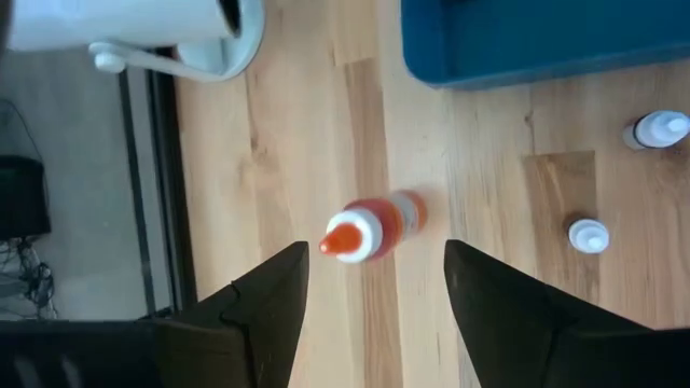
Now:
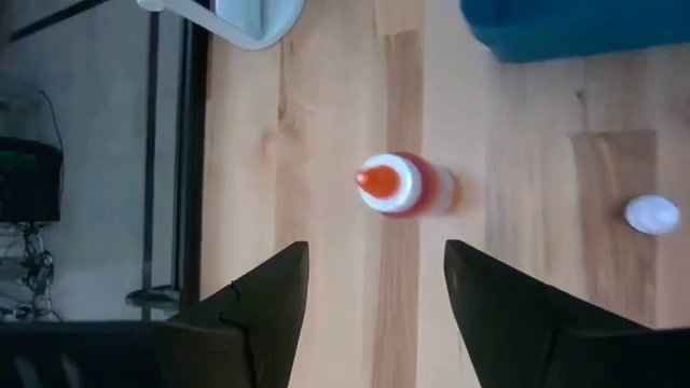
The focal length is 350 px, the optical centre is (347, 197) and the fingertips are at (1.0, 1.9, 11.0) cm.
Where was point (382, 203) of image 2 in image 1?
[348, 256]
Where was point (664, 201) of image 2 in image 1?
[597, 223]
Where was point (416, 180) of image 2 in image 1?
[377, 231]
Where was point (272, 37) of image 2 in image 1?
[235, 69]
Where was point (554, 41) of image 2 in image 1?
[496, 80]
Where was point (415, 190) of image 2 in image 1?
[376, 240]
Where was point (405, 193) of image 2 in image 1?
[369, 243]
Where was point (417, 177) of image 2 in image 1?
[378, 227]
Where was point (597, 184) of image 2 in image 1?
[546, 202]
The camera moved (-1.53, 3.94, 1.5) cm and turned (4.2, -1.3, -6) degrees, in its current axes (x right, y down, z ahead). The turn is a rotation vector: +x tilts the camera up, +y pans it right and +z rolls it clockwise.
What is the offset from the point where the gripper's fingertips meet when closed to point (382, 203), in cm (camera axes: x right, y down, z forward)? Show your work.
Match in image 1: (348, 256)
Lens distortion: small
Corrected for the turn = (348, 256) rotated by (-4.2, 1.3, 6) degrees = (348, 283)
Parallax in y = 283 − 203 = 80 px
Pixels from centre = 283 − 197 = 86 px
Depth = (focal length × move down − pixels from centre × move ahead) / parallax = (350 × 3.94 − 86 × 1.5) / 80 = (1379 − 129) / 80 = 1250 / 80 = 15.6 cm
Right of the camera = (x − centre x) × depth / focal length = (382 − 347) × 15.6 / 350 = 1.6 cm
Down from the camera = (y − centre y) × depth / focal length = (203 − 197) × 15.6 / 350 = 0.3 cm
From the fingertips = (right, down, depth) − fingertips = (1.6, 0.3, 15.6) − (1.0, 1.9, 11.0) = (0.6, -1.6, 4.6) cm
Between the fingers? no
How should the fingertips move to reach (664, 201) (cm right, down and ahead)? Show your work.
Match in image 1: (597, 223)
Lens distortion: small
Corrected for the turn = (597, 223) rotated by (-4.2, 1.3, 6) degrees = (606, 277)
Parallax in y = 277 − 201 = 76 px
Pixels from centre = 277 − 197 = 80 px
Depth = (focal length × move down − pixels from centre × move ahead) / parallax = (350 × 3.94 − 80 × 1.5) / 76 = (1379 − 120) / 76 = 1259 / 76 = 16.6 cm
Right of the camera ≈ 15.2 cm
Down from the camera ≈ 0.2 cm
From the fingertips = (right, down, depth) − fingertips = (15.2, 0.2, 16.6) − (1.0, 1.9, 11.0) = (14.2, -1.7, 5.6) cm
Between the fingers? no
